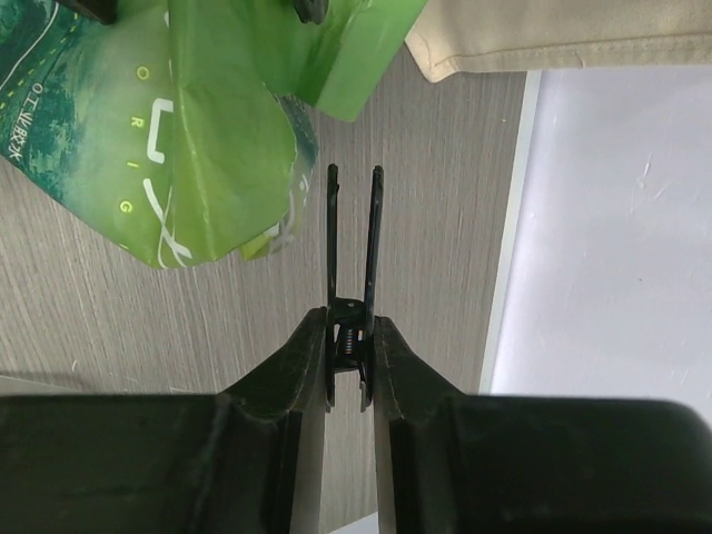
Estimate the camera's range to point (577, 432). about 3.2 cm
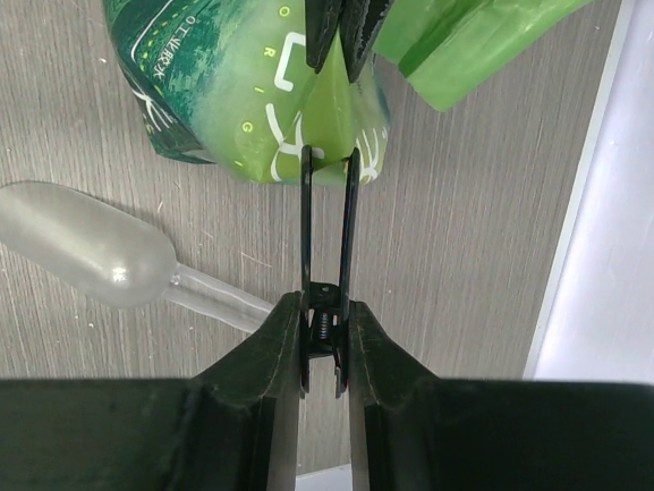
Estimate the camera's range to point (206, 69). about 16.0 cm
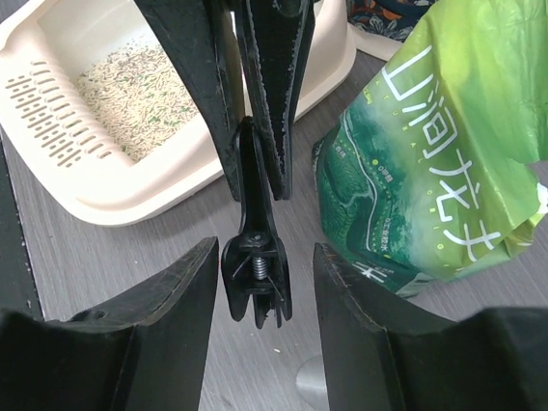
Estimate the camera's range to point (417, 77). about 27.6 cm
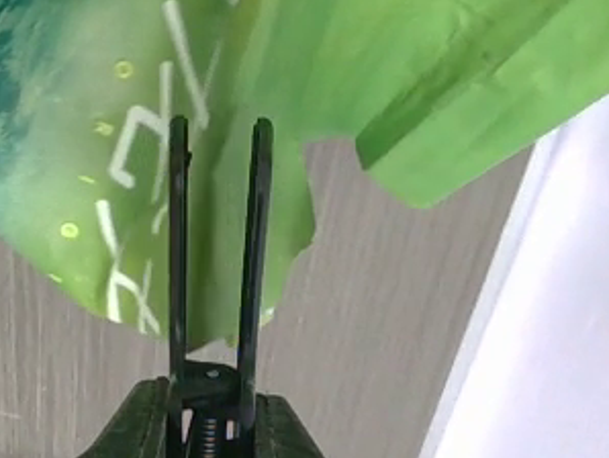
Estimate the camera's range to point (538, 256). about 55.2 cm
